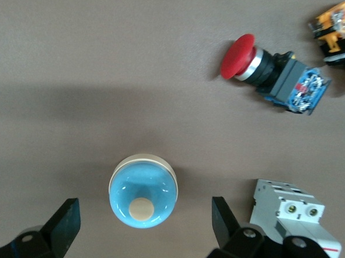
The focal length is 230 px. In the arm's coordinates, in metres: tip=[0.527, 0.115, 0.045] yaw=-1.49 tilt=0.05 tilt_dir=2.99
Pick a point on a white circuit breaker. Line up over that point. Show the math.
White circuit breaker: pixel (287, 208)
Going straight down, the gripper lands at: (146, 190)
Error right in the image ≈ 0.111 m
Error up in the image ≈ -0.014 m
Image right, in the arm's axes = (cos(yaw), sin(yaw)) = (cos(-1.49), sin(-1.49)) = (0.081, -0.997)
Image up, in the arm's axes = (-sin(yaw), cos(yaw)) = (0.997, 0.081)
Move = error right × image right + error up × image up = 0.111 × (0.081, -0.997) + (-0.014) × (0.997, 0.081) = (-0.005, -0.112) m
Target = tip + move = (0.527, 0.115) + (-0.005, -0.112) = (0.522, 0.003) m
Distance to move = √((-0.005)² + (-0.112)²) = 0.112 m
Lined up to begin with (within 0.02 m)? 0.112 ≥ 0.02, so no
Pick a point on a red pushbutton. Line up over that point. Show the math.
Red pushbutton: pixel (269, 72)
Going straight down, the gripper lands at: (146, 190)
Error right in the image ≈ 0.097 m
Error up in the image ≈ 0.092 m
Image right, in the arm's axes = (cos(yaw), sin(yaw)) = (cos(-1.49), sin(-1.49)) = (0.081, -0.997)
Image up, in the arm's axes = (-sin(yaw), cos(yaw)) = (0.997, 0.081)
Move = error right × image right + error up × image up = 0.097 × (0.081, -0.997) + 0.092 × (0.997, 0.081) = (0.100, -0.089) m
Target = tip + move = (0.527, 0.115) + (0.100, -0.089) = (0.627, 0.026) m
Distance to move = √(0.100² + (-0.089)²) = 0.134 m
Lined up to begin with (within 0.02 m)? 0.134 ≥ 0.02, so no
